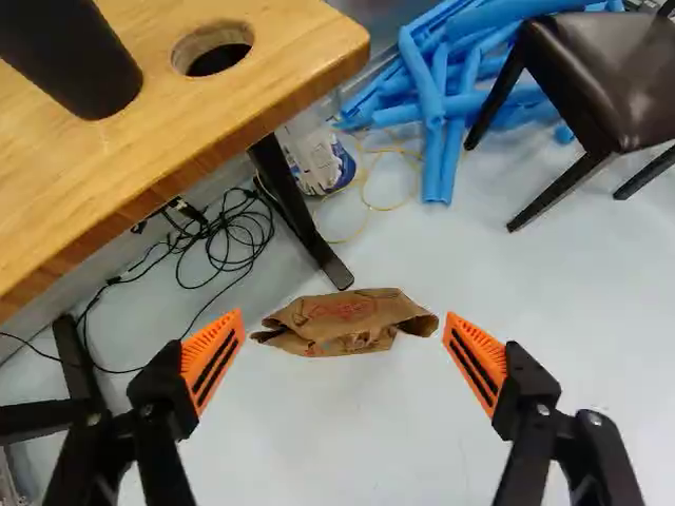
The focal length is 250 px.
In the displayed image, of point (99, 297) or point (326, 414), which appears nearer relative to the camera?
point (326, 414)

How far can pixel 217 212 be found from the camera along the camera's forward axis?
39.51 inches

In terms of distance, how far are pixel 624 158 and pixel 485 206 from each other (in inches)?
23.83

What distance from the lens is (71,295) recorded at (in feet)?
2.901

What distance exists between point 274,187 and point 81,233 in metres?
0.403

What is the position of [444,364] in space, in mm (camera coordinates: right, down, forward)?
(297, 310, 773)

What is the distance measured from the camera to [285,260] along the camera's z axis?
0.918 m

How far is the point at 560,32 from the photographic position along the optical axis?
582 mm

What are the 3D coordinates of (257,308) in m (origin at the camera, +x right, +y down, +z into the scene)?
(-0.308, 0.155, 0.866)

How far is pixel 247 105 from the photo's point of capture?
19.8cm

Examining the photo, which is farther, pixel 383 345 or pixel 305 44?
pixel 383 345

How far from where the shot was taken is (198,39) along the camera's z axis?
241mm

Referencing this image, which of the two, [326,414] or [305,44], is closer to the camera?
[305,44]

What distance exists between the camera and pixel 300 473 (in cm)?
70.3

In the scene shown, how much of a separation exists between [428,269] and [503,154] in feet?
1.908

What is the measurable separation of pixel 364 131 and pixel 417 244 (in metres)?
0.558

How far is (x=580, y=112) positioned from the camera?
551mm

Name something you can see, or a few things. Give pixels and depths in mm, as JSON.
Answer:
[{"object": "table leg", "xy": [301, 216], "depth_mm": 686}, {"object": "brown bag", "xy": [350, 316], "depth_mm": 606}]
